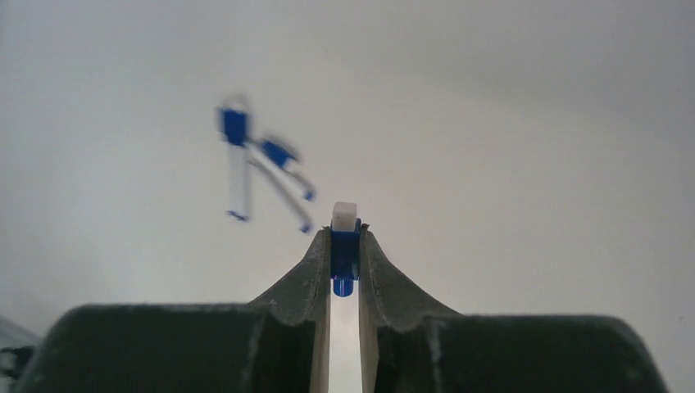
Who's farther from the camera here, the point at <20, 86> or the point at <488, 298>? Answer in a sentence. The point at <20, 86> sits farther back.
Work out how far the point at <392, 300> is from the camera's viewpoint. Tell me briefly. 7.9 centimetres, roughly.
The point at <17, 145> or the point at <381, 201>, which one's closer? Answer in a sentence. The point at <381, 201> is nearer.
